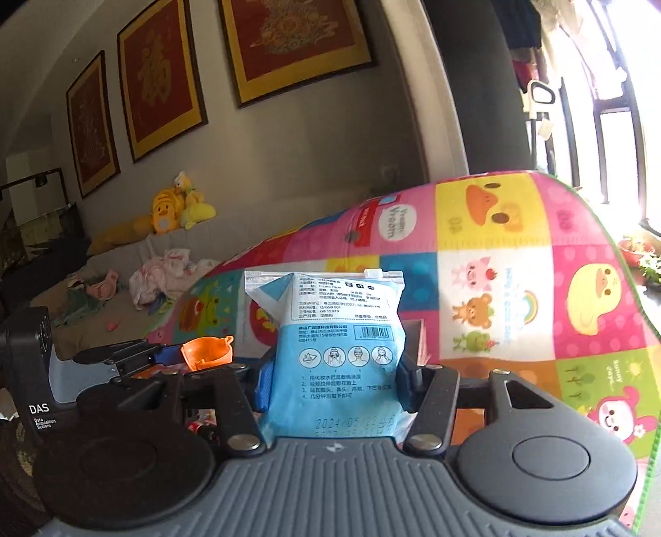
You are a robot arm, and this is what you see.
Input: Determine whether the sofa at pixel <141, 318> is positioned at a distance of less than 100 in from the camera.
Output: Yes.
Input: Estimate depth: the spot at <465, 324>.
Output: 18.7 in.
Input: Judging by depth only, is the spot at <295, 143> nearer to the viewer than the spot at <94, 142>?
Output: Yes.
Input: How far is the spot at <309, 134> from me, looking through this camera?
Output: 51.1 in.
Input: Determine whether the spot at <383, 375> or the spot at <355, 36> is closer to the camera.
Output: The spot at <383, 375>.
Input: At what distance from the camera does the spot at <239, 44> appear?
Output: 46.3 in.
